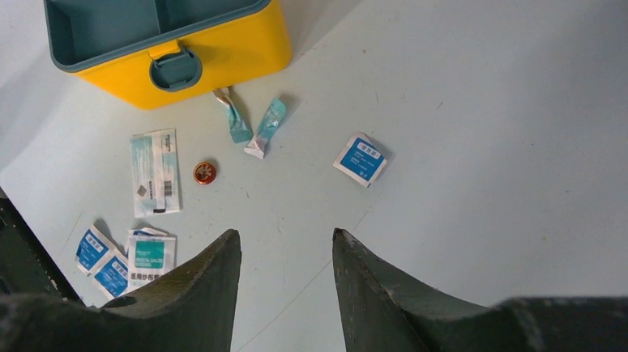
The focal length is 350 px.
Measured at the fingertips, my distance to the blue packet at pixel (x=240, y=129) is 10.9in.
